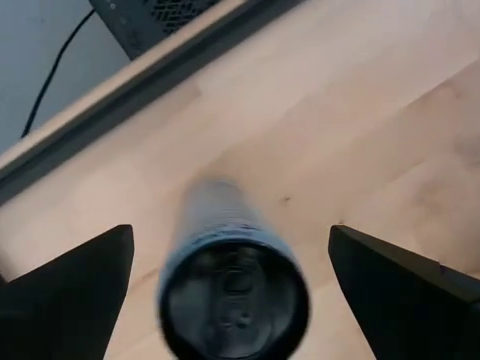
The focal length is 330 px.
How much distance separates the camera from the silver soda can? [mm] Number only. -> 111
Say the move that gets the fingers lined up with the silver soda can. [mm] Number only. Count right and up as positive. -> (-2, -23)
